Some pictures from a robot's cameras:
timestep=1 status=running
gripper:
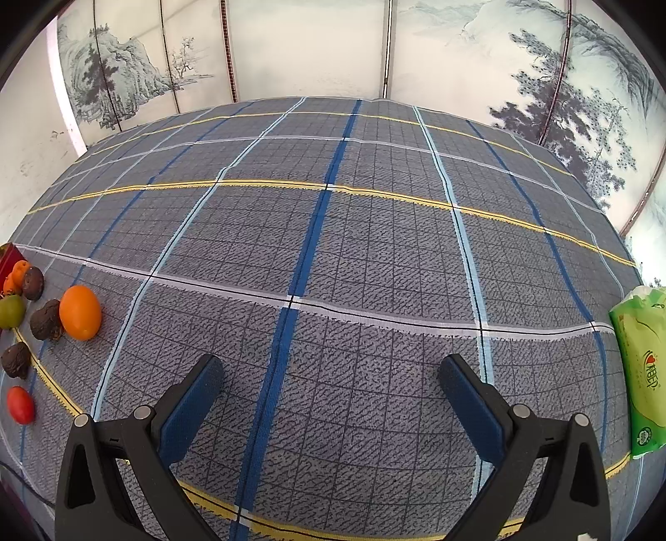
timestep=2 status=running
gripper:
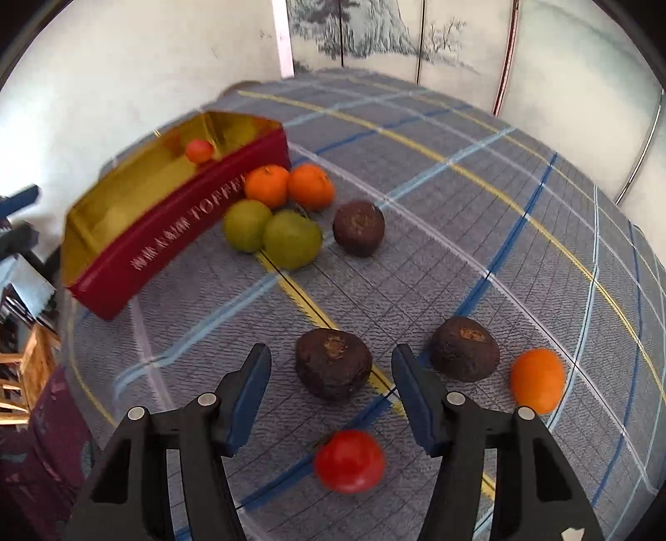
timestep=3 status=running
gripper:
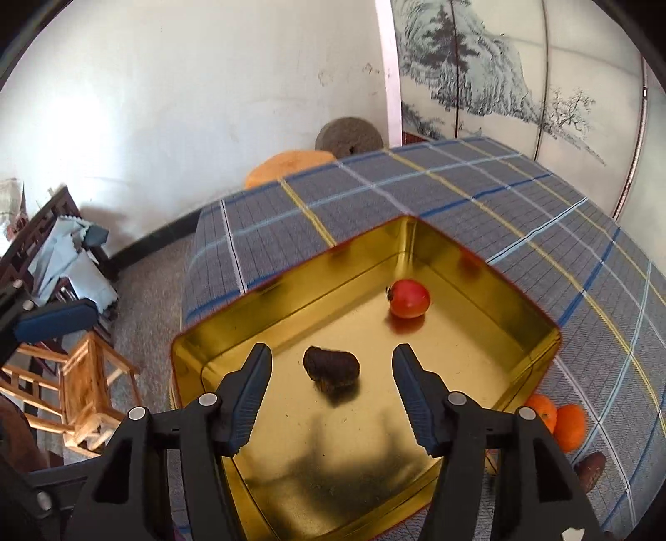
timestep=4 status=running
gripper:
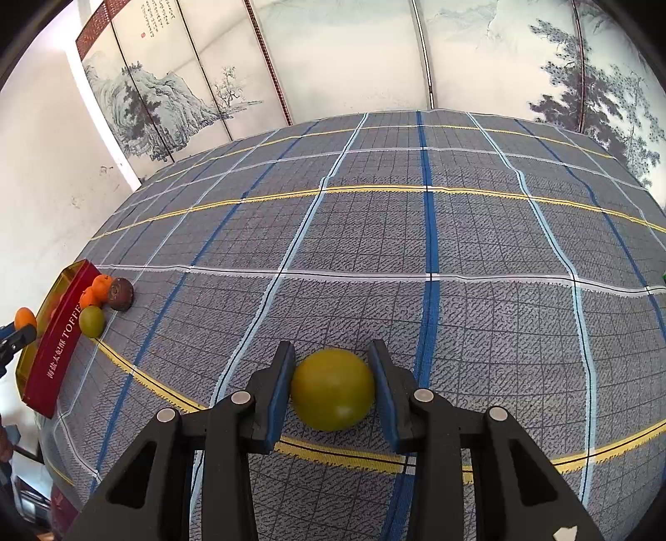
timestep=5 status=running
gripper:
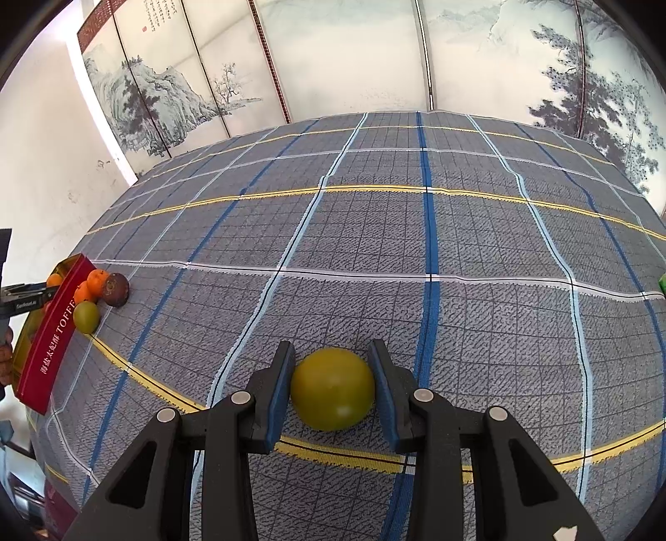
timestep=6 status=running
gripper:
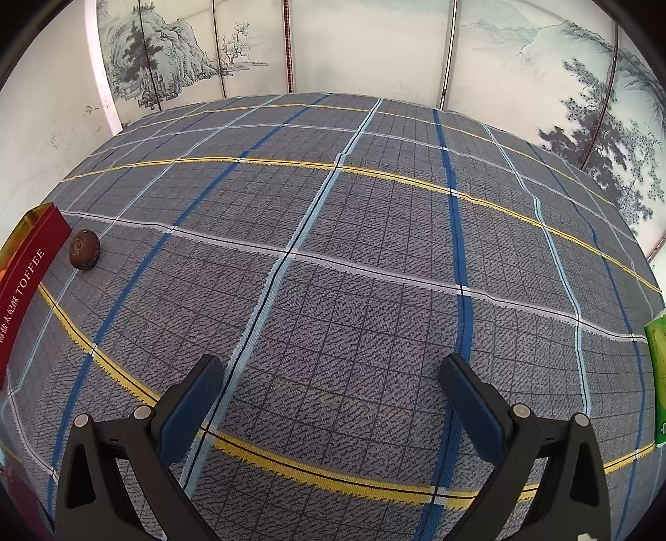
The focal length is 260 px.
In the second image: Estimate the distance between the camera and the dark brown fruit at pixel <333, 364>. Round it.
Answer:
11cm.
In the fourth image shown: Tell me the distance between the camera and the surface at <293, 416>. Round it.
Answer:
12cm.
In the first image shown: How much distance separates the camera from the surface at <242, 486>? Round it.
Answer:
8cm.
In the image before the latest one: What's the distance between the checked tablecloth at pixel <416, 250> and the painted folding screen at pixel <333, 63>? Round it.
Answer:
78cm.
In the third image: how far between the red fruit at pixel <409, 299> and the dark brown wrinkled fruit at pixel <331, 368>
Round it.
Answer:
8cm.
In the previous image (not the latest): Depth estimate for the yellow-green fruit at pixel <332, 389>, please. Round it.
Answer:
9cm.
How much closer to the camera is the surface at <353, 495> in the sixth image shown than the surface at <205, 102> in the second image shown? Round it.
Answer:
113cm.
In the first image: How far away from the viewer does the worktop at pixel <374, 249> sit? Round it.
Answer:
15cm.
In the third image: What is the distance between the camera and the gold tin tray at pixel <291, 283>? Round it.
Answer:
20cm.
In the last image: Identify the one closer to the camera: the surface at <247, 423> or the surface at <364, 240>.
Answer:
The surface at <247, 423>.
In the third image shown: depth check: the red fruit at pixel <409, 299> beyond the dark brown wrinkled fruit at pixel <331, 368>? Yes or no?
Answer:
Yes.
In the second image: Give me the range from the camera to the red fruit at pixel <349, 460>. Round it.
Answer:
9cm.
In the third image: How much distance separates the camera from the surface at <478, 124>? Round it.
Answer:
94cm.
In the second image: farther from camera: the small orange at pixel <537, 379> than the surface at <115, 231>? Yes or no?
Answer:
No.
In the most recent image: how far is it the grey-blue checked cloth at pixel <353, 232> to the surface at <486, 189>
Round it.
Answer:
15cm.
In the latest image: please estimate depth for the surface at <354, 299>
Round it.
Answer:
13cm.
